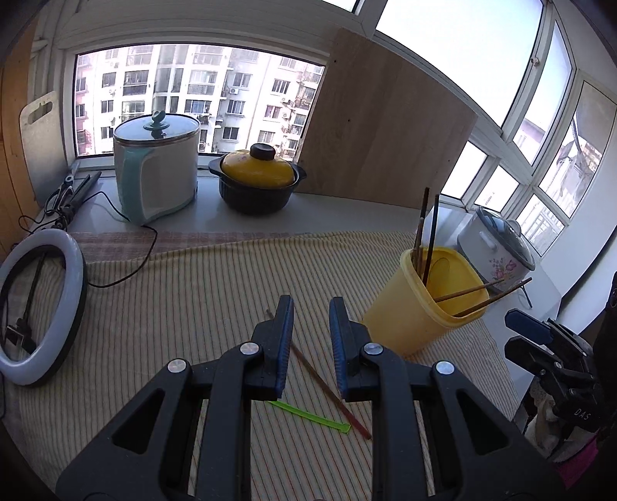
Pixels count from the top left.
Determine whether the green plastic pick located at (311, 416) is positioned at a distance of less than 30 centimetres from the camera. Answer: yes
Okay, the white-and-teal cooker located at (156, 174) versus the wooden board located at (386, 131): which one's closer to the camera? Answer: the white-and-teal cooker
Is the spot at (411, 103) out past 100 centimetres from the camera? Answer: no
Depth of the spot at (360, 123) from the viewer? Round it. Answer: about 50 centimetres
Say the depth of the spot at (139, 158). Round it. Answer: about 26 centimetres
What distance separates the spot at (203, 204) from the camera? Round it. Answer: about 44 centimetres
